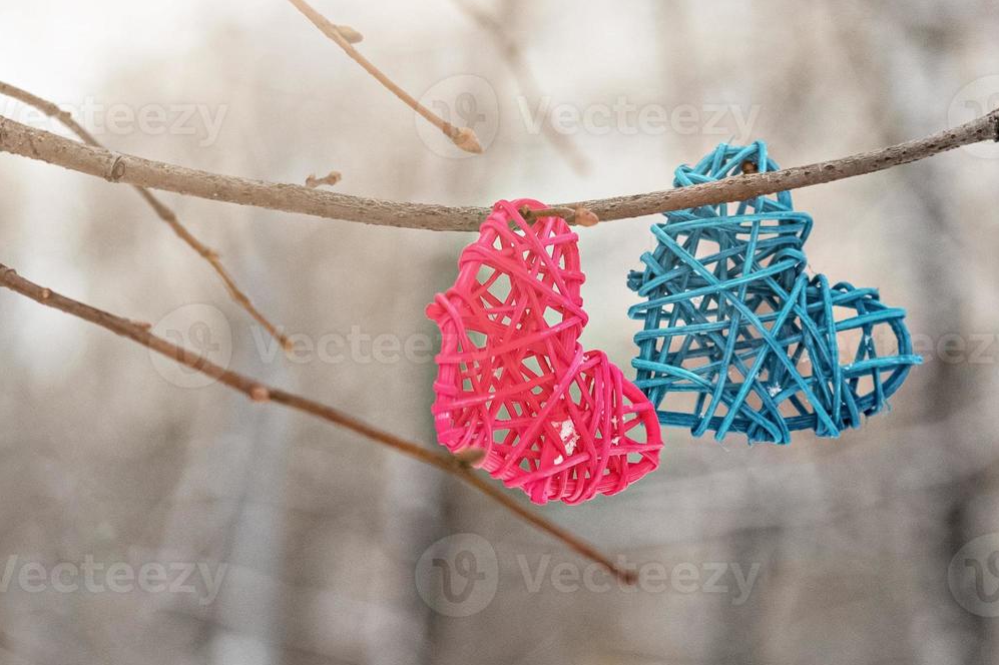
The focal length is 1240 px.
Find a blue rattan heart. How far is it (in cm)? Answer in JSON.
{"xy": [758, 321], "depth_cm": 23.5}
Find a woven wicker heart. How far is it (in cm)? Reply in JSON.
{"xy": [534, 369], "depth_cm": 22.6}
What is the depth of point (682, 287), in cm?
24.5
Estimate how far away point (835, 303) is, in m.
0.245
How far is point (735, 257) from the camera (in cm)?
24.3
